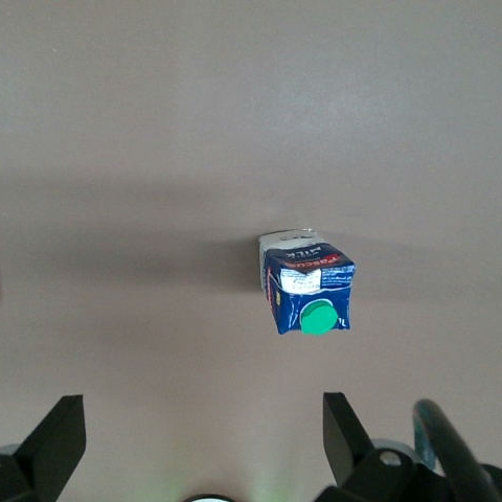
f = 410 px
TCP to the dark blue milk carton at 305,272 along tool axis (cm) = 19.1
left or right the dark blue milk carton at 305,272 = right
